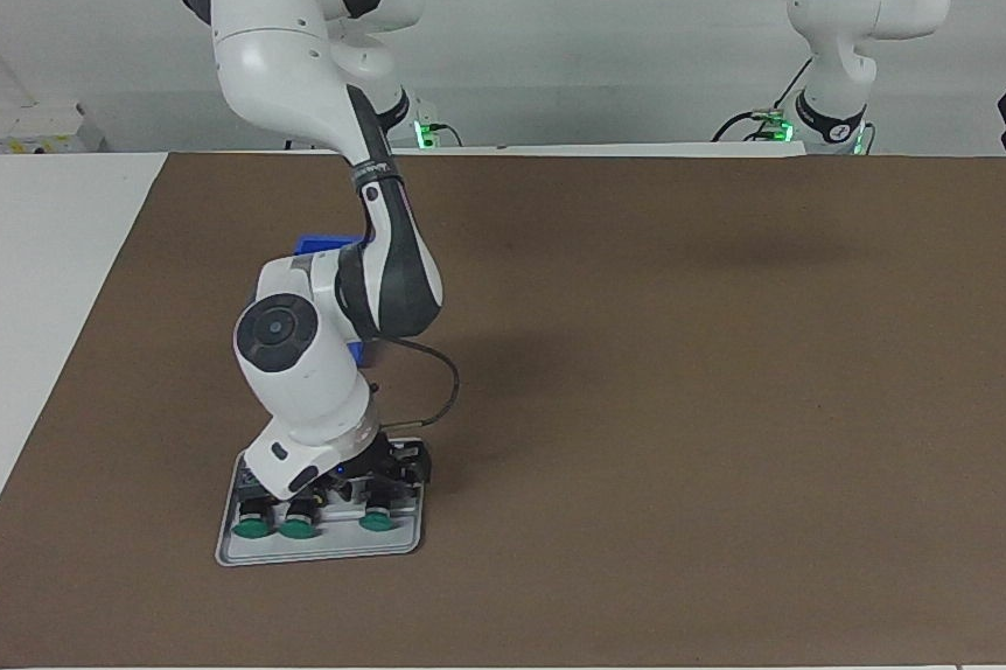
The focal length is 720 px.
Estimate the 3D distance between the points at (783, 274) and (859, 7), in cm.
42.9
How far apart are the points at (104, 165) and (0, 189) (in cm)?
15.6
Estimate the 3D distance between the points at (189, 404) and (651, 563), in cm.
63.9
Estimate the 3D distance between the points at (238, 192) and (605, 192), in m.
0.603
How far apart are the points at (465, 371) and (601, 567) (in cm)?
32.3
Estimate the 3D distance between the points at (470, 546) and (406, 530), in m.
0.080
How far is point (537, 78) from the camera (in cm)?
186.5
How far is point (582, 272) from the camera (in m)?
1.098
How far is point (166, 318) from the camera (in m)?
1.032
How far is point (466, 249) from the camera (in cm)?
111.7
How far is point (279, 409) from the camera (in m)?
0.630
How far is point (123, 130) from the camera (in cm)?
193.9
